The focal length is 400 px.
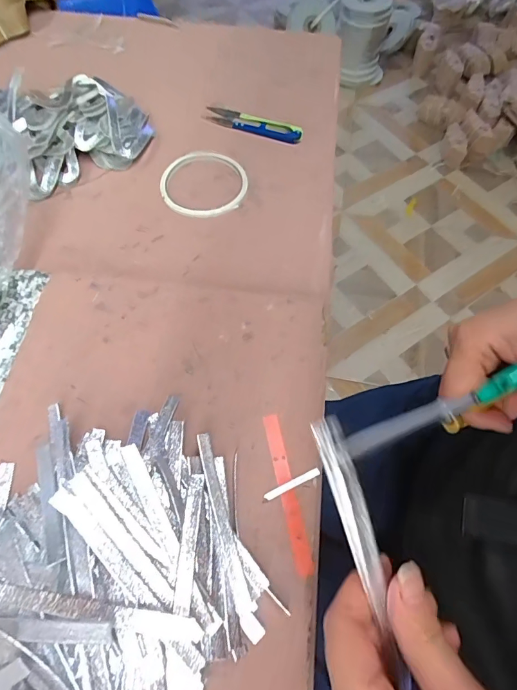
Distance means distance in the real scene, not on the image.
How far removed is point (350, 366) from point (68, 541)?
1000mm

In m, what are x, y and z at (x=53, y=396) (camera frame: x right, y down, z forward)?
(-0.147, 0.037, 0.289)

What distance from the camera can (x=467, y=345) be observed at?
26.2 cm

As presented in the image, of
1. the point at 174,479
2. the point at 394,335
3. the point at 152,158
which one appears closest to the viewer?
the point at 174,479

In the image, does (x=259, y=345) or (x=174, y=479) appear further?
(x=259, y=345)

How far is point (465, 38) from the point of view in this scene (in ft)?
5.952

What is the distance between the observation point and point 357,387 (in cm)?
109.3

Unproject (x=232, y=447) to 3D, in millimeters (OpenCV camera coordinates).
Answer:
(-18, 70, 276)

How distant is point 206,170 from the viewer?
433 mm

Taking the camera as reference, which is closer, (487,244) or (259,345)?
(259,345)

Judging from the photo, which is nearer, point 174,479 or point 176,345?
point 174,479

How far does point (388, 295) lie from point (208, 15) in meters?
1.783

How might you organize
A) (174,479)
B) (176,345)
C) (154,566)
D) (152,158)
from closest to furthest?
(154,566) → (174,479) → (176,345) → (152,158)

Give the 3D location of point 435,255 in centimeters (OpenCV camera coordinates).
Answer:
(58.7, -29.6, 134.0)

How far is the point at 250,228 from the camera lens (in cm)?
40.2

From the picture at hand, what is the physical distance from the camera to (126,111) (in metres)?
0.447

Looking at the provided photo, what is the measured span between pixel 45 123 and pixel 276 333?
33.0 cm

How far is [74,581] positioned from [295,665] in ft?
0.429

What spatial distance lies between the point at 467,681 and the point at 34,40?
29.64 inches

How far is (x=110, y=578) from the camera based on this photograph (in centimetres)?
19.6

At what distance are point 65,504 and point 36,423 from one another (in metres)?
0.100

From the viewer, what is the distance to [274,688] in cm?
22.0

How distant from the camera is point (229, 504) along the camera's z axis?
0.252 metres
